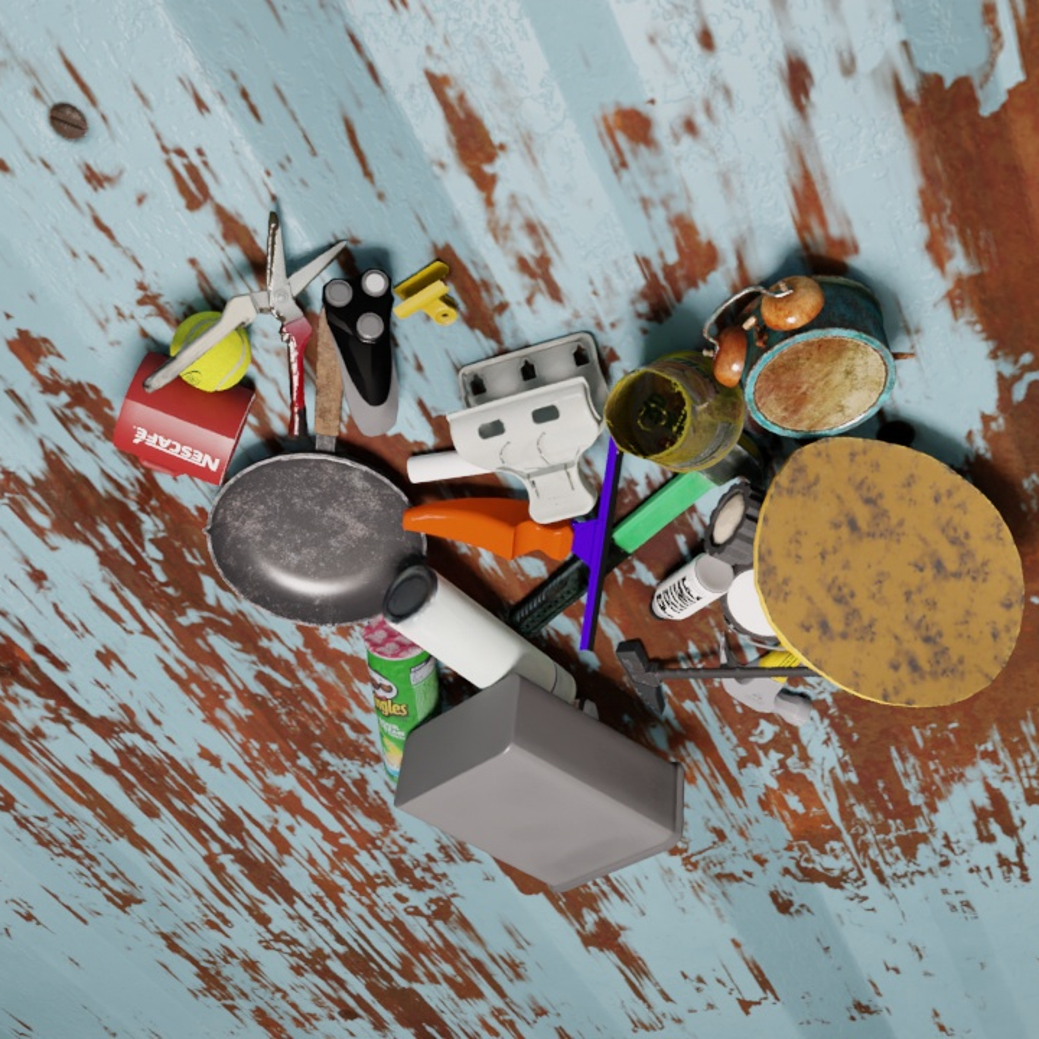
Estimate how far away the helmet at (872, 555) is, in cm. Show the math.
Edges: (753, 571), (1022, 571)
True size across the view ≈ 22.3 cm
Size in pixels = 1022 - 753 = 269 px
Focal length ≈ 1320 px
Depth = focal length · true size / size in pixels = 1320 · 22.3 / 269 = 109.4 cm
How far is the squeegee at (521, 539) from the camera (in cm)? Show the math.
Edges: (403, 516), (613, 516)
True size across the view ≈ 18.8 cm
Size in pixels = 613 - 403 = 210 px
Depth = focal length · true size / size in pixels = 1320 · 18.8 / 210 = 118.2 cm
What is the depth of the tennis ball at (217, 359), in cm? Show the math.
Edges: (170, 352), (251, 352)
True size across the view ≈ 6.7 cm
Size in pixels = 251 - 170 = 81 px
Depth = focal length · true size / size in pixels = 1320 · 6.7 / 81 = 109.2 cm
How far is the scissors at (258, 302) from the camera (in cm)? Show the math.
Edges: (352, 240), (292, 436)
True size across the view ≈ 16.4 cm
Size in pixels = √((352 - 292)² + (436 - 240)²) = 205 px
Depth = focal length · true size / size in pixels = 1320 · 16.4 / 205 = 105.6 cm
